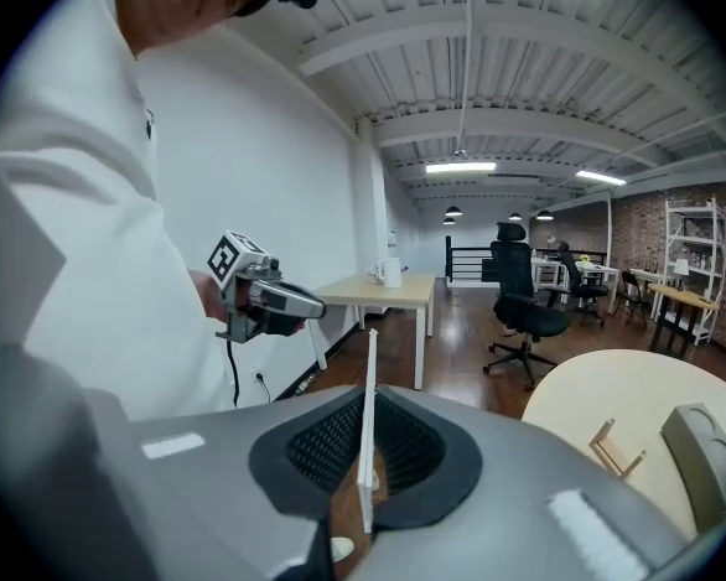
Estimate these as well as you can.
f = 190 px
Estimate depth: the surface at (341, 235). 81.1 inches.
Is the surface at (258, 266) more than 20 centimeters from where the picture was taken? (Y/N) Y.
